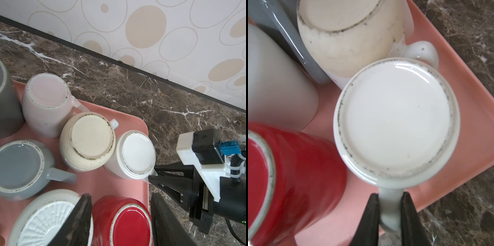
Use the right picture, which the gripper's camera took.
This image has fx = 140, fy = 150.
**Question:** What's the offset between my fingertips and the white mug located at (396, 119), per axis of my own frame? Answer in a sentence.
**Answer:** The fingertips will meet the white mug located at (396, 119) after a gripper-frame move of 5 millimetres right, 52 millimetres up and 12 millimetres forward.

